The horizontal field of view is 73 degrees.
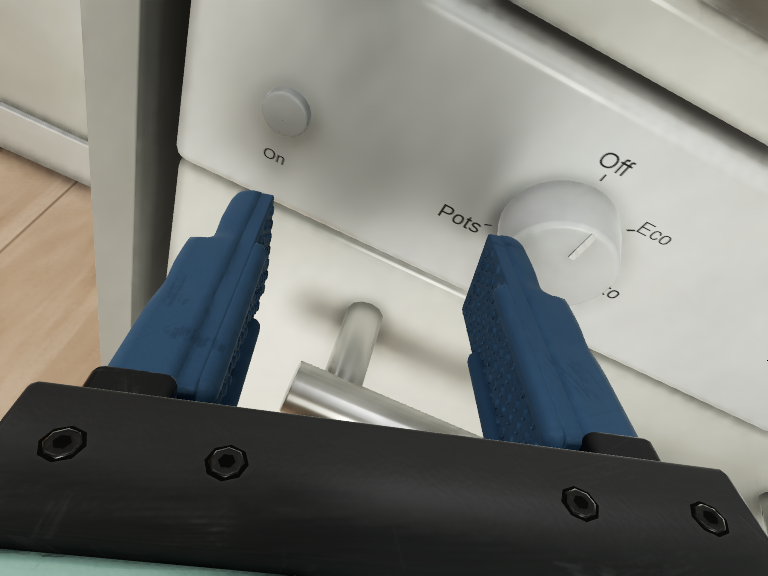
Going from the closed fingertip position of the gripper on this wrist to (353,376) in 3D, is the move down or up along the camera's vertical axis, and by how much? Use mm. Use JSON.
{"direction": "down", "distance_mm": 46}

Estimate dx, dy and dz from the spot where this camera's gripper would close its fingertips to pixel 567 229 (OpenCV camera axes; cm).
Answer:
(5.7, -0.8, 0.1)

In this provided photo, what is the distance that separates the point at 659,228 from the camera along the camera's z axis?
0.172 meters

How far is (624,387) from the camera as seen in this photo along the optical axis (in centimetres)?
24.1

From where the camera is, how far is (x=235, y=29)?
156mm

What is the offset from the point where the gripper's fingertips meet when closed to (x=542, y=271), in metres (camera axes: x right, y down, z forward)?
(0.054, 0.004, 0.015)

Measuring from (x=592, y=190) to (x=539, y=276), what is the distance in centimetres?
3.2

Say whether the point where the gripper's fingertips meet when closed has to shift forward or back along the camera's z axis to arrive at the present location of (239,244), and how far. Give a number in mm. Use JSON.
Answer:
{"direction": "back", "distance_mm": 36}

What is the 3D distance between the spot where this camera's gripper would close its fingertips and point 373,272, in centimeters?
7.1

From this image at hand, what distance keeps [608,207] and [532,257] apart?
0.028 m

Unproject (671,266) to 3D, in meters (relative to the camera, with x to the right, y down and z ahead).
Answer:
(0.101, -0.008, 0.182)

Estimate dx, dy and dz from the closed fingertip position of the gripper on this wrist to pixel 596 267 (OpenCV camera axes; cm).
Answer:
(6.9, 0.3, 0.9)

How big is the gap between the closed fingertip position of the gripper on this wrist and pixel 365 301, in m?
0.087

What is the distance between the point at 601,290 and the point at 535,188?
0.130 feet

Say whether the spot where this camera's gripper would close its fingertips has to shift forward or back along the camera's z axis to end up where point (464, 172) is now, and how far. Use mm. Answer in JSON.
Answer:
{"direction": "forward", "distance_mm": 20}

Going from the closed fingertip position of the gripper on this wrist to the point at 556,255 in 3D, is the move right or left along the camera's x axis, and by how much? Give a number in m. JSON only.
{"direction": "right", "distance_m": 0.057}

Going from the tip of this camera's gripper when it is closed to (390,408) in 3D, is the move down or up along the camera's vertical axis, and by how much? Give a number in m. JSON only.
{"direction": "down", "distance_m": 0.058}

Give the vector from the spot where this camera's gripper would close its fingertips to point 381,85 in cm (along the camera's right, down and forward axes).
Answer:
(0.2, -5.2, 0.5)

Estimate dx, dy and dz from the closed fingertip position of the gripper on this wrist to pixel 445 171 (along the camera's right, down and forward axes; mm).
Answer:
(24, -30, 22)

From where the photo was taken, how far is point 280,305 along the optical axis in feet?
0.838
